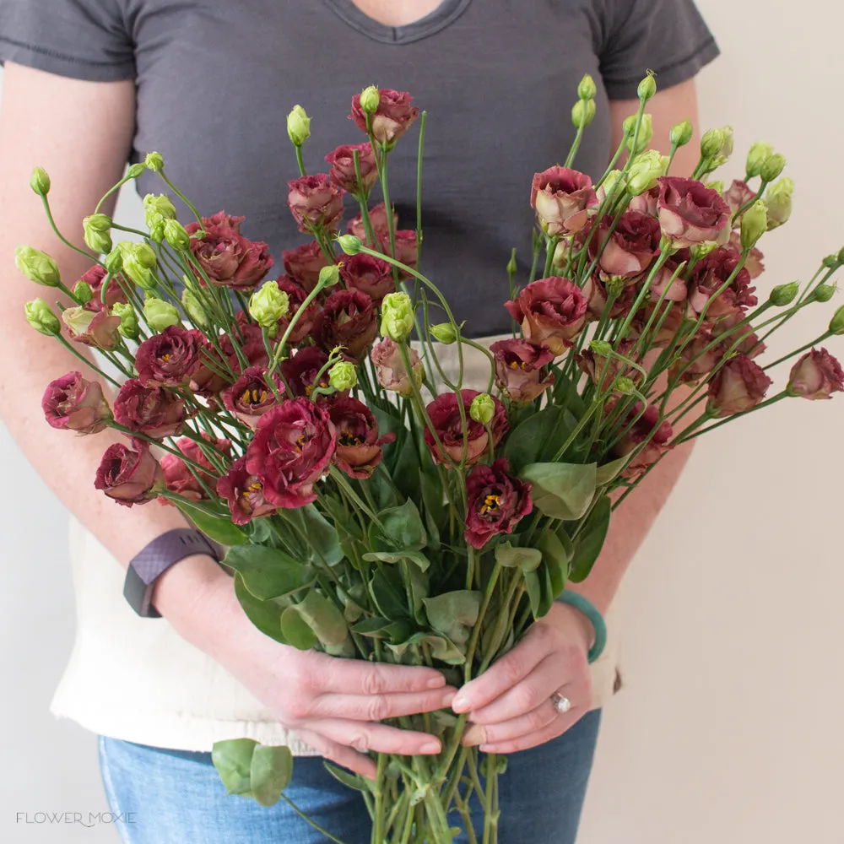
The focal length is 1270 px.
How wide is the wristwatch seen at x=160, y=564 from the gripper's point of view, in millimeters? Leave out the unit. 20
Depth to the wristwatch seen at x=160, y=564, please. In millimeters, please. Leave out the unit. 809
Measure the wristwatch seen at x=160, y=564 to the green leaf seen at x=268, y=570, straight line. In millimeters, please. Leave out the unit. 163
